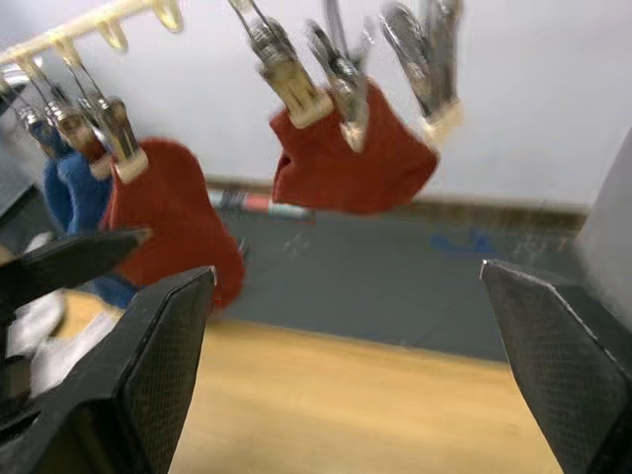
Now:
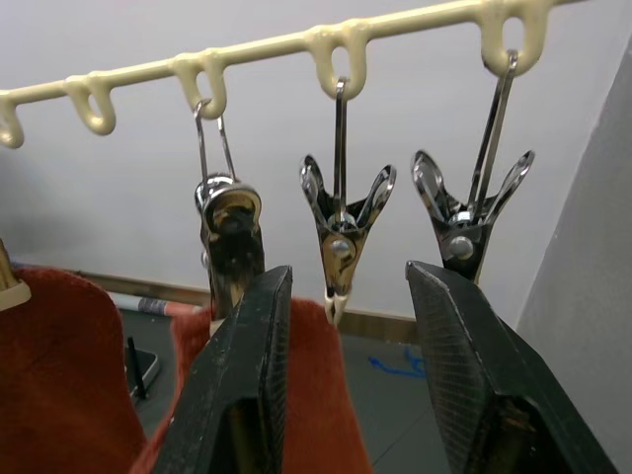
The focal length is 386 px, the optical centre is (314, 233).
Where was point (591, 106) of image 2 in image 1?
out of view
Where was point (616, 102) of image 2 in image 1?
out of view
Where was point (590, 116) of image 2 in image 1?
out of view
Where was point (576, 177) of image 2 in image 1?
out of view
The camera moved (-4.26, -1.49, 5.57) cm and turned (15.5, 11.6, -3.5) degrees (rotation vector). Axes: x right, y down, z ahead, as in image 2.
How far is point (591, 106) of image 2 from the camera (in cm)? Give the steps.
Match in image 1: out of view, so can't triangulate
Depth ~ 72.3 cm
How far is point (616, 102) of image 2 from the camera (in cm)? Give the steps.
Match in image 1: out of view, so can't triangulate
Depth ~ 66.9 cm
